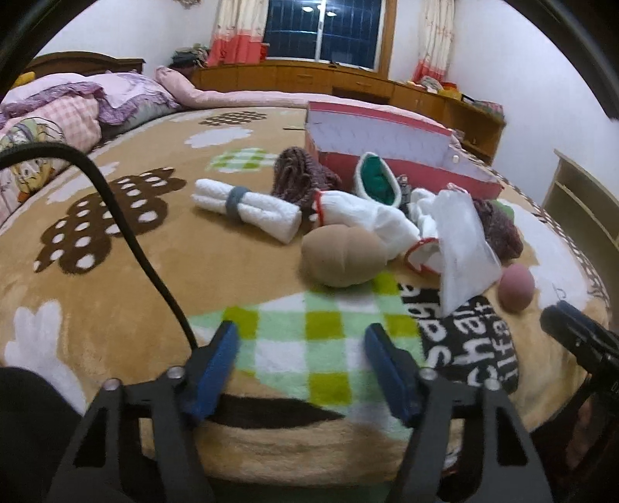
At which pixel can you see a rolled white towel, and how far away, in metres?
[247, 209], 0.179 metres

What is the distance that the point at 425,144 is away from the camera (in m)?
0.344

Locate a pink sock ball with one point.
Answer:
(517, 288)

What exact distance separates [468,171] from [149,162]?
0.570 metres

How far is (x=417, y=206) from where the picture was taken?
0.180m

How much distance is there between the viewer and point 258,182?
0.844ft

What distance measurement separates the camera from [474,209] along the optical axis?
6.62 inches

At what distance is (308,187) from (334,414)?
0.509 ft

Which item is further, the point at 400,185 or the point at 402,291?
the point at 400,185

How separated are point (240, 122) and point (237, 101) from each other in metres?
0.460

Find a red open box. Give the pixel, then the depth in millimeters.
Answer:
(391, 147), 352 millimeters

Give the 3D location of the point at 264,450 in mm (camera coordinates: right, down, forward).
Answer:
(-17, 90, 88)

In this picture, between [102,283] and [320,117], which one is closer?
[102,283]

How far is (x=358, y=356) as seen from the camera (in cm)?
11.4

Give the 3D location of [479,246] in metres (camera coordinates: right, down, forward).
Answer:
(0.150, -0.015, 0.156)

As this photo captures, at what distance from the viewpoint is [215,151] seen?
36.2 cm

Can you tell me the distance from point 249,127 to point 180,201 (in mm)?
400

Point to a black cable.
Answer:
[128, 231]

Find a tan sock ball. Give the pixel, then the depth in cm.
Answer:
(344, 255), 13.5 cm

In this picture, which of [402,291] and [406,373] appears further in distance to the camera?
[402,291]

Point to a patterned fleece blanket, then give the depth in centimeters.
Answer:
[115,293], 13.1 centimeters

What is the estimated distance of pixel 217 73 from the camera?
1.614 m

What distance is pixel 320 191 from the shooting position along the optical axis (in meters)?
0.168
